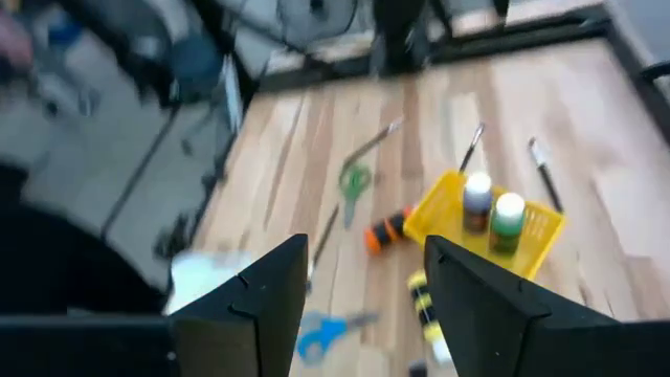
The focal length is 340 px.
Q1. Output the position of the green bottle minus the position of the fingertips, along camera axes x right, y down, z forward, in cm.
A1. (17.5, 1.3, 25.3)

Q2. To reach the blue scissors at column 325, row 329, what x, y, z offset in cm should be added to the fingertip position? Axes are the camera's: x right, y down, z forward.
A2. (-2.4, 16.2, 32.9)

